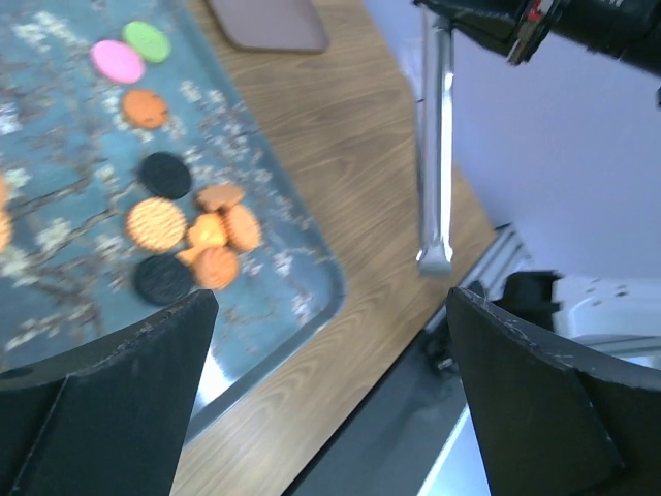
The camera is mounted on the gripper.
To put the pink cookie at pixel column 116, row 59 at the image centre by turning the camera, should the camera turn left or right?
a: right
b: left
b
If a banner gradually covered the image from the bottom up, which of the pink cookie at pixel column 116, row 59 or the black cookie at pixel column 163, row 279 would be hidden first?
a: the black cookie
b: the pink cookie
a
